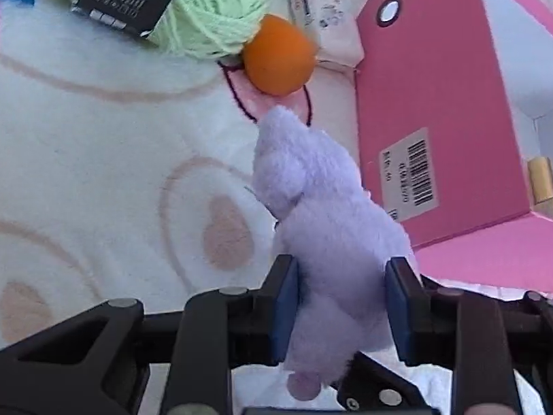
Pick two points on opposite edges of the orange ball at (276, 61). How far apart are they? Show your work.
True size ≈ 4.1 cm
Opposite edges: (259, 89), (298, 28)
Size in the image = sqrt((298 - 259)^2 + (89 - 28)^2) = 72 px
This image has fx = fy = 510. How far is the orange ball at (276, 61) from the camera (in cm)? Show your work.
Distance from the camera = focal length * true size / size in the image = 510 * 4.1 / 72 = 29.0 cm
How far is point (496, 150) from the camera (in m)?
0.246
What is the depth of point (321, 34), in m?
0.320
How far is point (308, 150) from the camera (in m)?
0.167
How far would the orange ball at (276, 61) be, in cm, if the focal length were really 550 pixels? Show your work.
Distance from the camera = focal length * true size / size in the image = 550 * 4.1 / 72 = 31.3 cm
